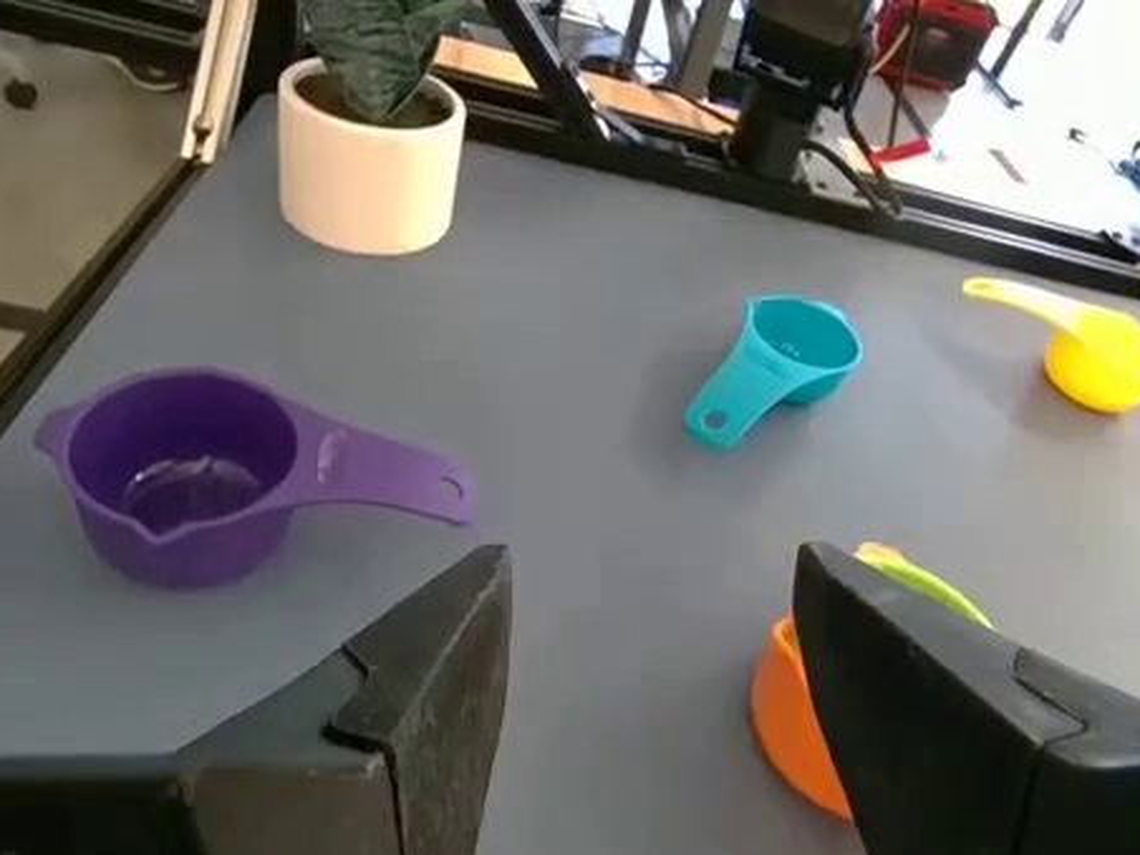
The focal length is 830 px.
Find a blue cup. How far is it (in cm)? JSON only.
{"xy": [788, 326], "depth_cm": 47.2}
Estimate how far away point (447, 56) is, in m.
0.646
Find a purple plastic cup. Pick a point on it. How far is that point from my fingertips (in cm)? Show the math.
Where the fingertips would meet: pixel (675, 598), depth ~ 10.9 cm
Purple plastic cup: pixel (192, 455), depth ~ 32.6 cm
Ahead = object depth - fingertip depth = 32.6 - 10.9 = 21.7 cm
Right of the fingertips ~ -17.0 cm
Down from the fingertips ~ -1.9 cm
Straight-line distance = sqrt(ahead**2 + right**2 + down**2) = sqrt(21.7**2 + (-17.0)**2 + (-1.9)**2) = 27.6 cm
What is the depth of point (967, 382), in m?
0.514
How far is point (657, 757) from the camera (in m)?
0.286
